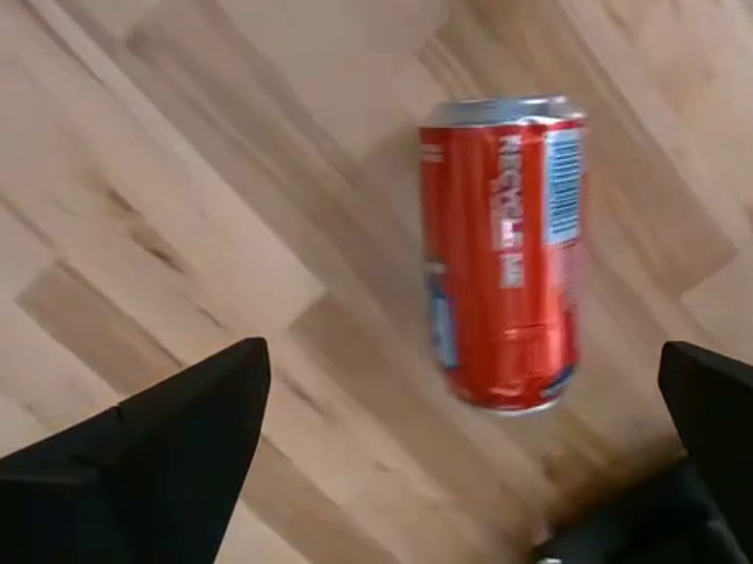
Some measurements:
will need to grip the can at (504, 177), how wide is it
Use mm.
Looks like 58 millimeters.
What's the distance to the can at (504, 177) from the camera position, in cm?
Around 18.4 centimeters.
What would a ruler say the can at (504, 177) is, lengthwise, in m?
Roughly 0.122 meters at its longest.
